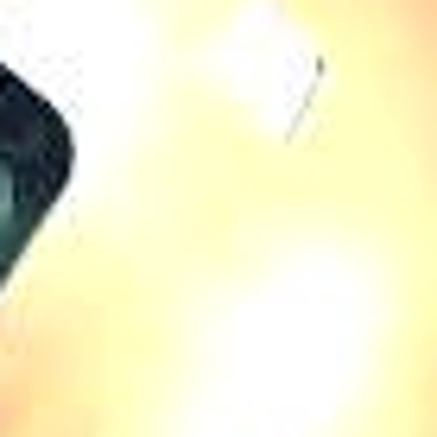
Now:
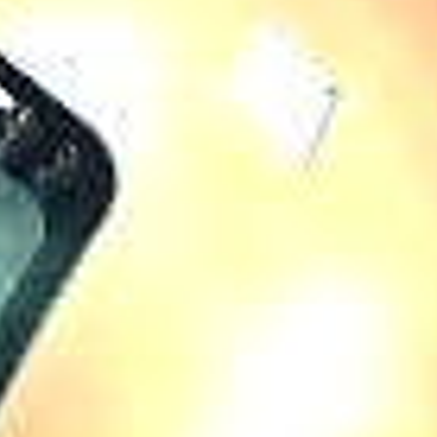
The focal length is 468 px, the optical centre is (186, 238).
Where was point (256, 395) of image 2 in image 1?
[226, 368]
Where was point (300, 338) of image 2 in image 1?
[274, 313]
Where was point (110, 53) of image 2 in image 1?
[88, 24]
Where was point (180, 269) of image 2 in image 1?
[152, 240]
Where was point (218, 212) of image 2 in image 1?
[193, 184]
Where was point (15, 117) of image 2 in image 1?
out of view
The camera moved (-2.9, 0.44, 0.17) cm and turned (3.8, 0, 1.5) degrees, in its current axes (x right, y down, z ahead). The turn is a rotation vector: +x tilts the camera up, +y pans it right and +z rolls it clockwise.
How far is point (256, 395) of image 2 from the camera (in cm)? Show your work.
Match in image 1: (226, 368)
Lens distortion: too large to triangulate
Estimated depth ≈ 50.2 cm
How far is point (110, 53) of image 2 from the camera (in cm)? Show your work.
Match in image 1: (88, 24)
Lens distortion: too large to triangulate
Estimated depth ≈ 48.3 cm
